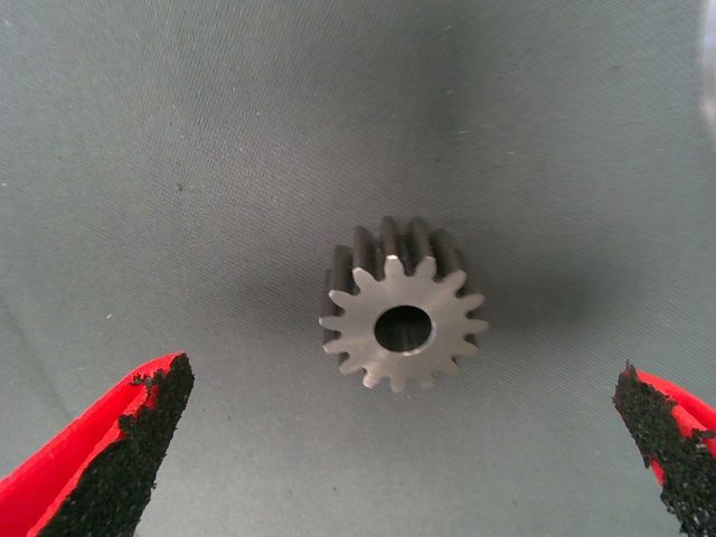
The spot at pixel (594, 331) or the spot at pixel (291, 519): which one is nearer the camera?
spot at pixel (594, 331)
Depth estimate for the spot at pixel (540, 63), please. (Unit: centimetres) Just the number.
10.8
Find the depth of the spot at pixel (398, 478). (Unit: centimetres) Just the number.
18.4
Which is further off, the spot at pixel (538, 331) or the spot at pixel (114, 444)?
spot at pixel (538, 331)
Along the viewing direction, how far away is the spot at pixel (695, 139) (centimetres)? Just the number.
11.7
